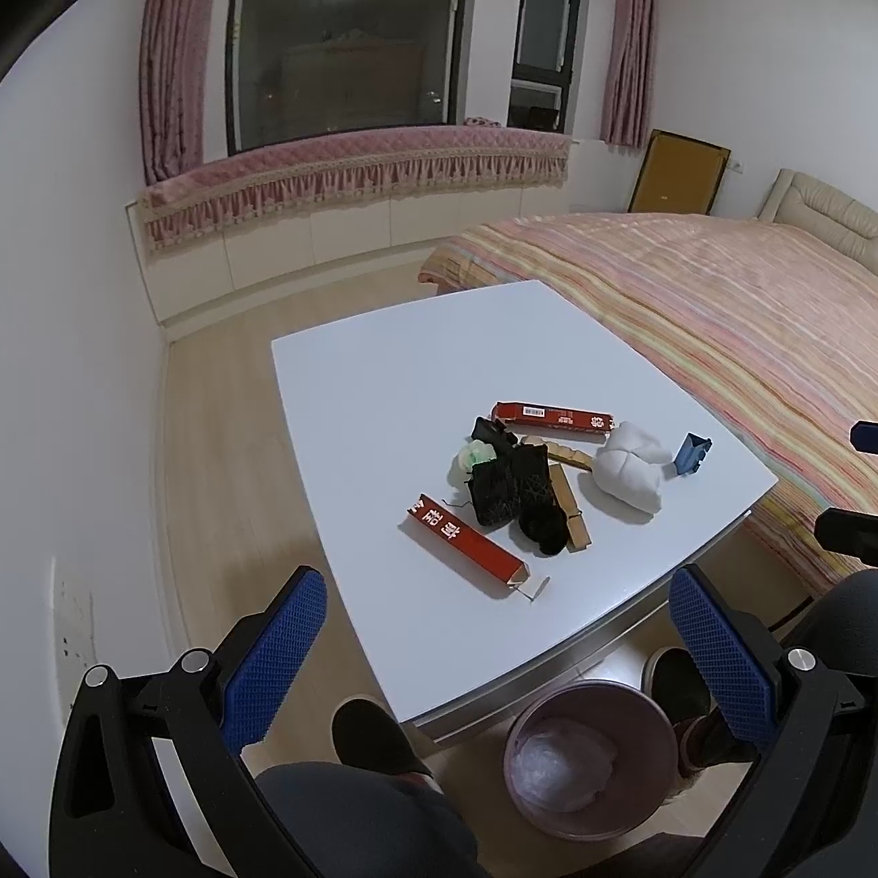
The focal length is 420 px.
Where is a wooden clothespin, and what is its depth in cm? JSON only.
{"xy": [570, 507], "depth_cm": 26.4}
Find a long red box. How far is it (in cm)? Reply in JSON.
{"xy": [465, 537], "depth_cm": 23.8}
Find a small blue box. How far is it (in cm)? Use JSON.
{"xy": [691, 454], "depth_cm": 29.2}
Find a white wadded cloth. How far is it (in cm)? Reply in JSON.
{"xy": [629, 473], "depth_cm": 26.3}
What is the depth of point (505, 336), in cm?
41.8
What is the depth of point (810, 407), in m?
0.525
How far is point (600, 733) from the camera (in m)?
0.526
